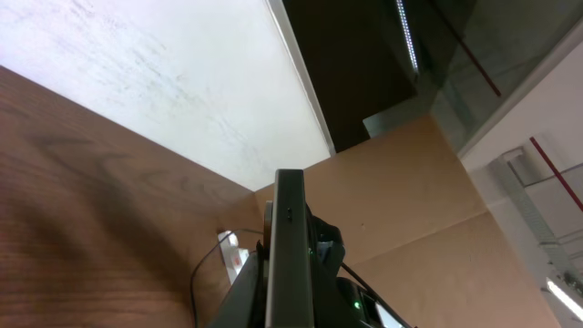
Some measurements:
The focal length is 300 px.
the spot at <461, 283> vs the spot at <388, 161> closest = The spot at <461, 283>
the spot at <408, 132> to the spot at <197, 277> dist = 87.7 centimeters
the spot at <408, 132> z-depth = 110.9 centimeters
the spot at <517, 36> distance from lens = 157.4 centimeters
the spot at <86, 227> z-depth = 40.8 centimeters
